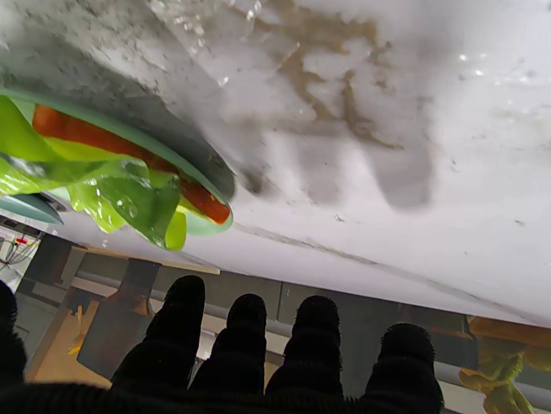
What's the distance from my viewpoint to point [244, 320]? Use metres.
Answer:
0.120m.
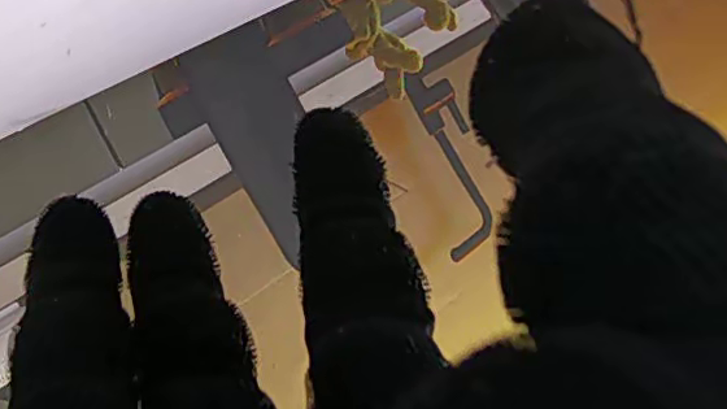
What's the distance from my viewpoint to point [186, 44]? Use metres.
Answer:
0.520m.
